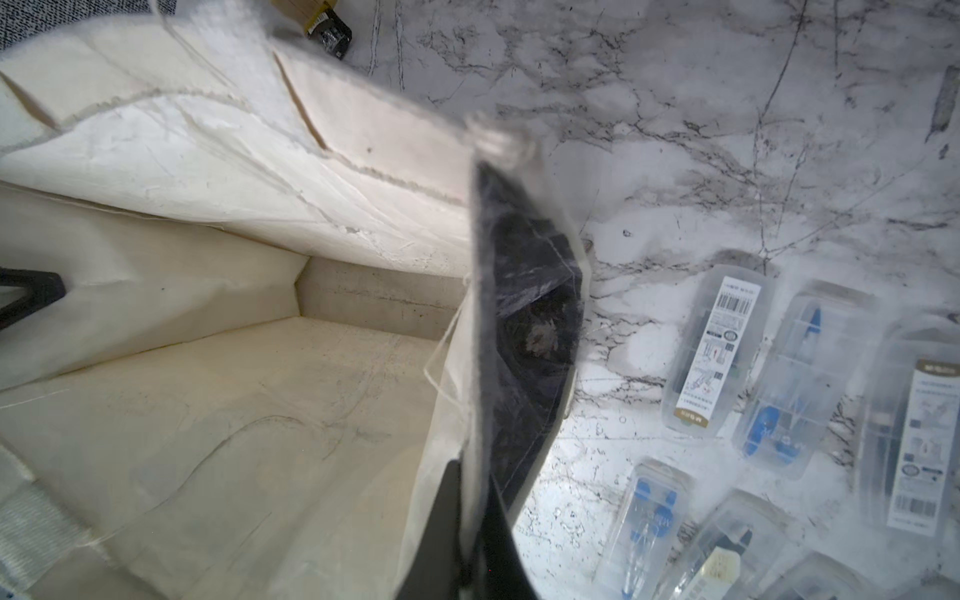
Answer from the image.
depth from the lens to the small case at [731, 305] Estimated at 26.9 cm.
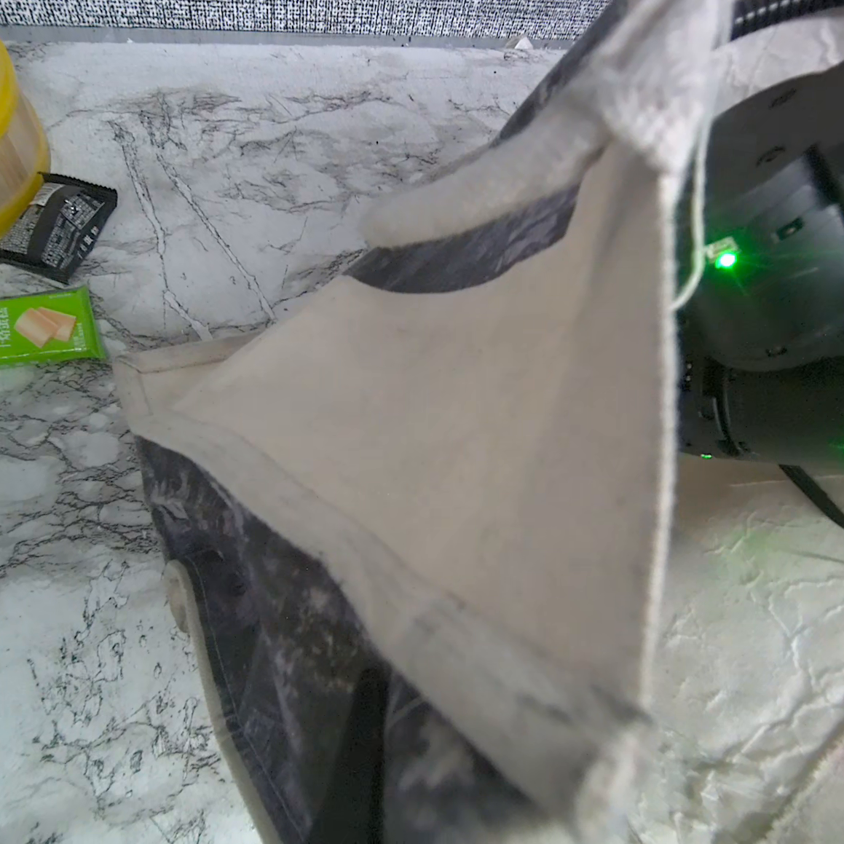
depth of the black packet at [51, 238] Estimated at 31.1 cm.
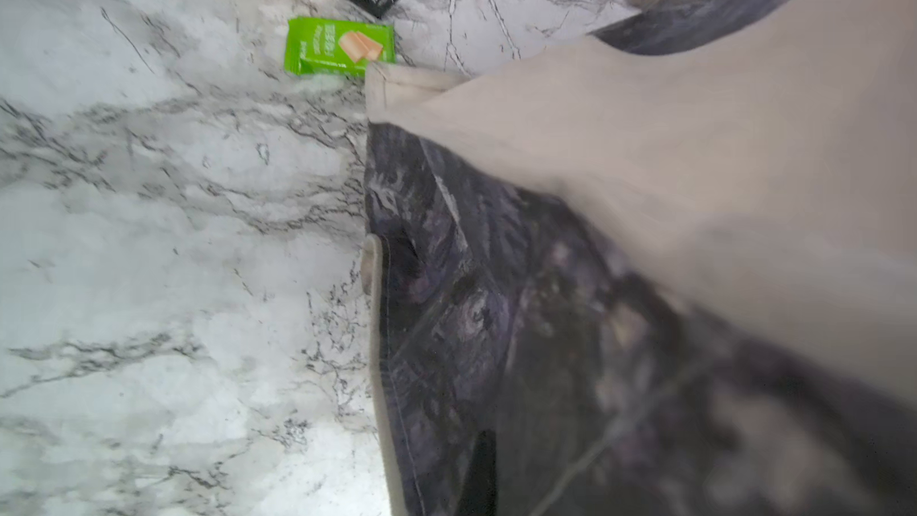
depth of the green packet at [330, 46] Estimated at 29.1 cm.
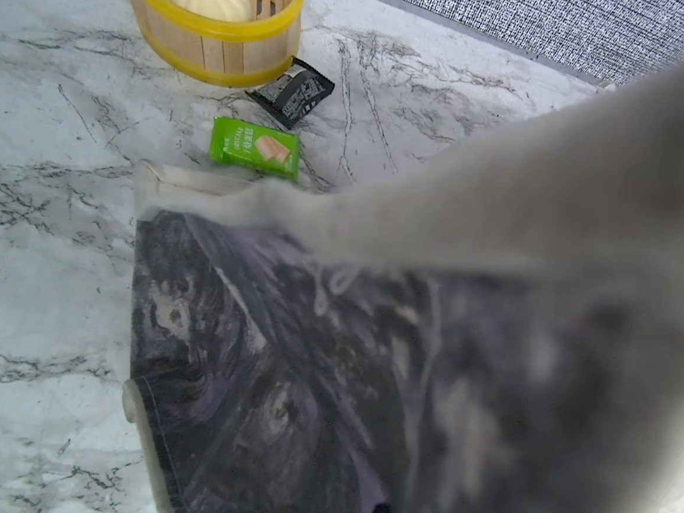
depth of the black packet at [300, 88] Estimated at 40.5 cm.
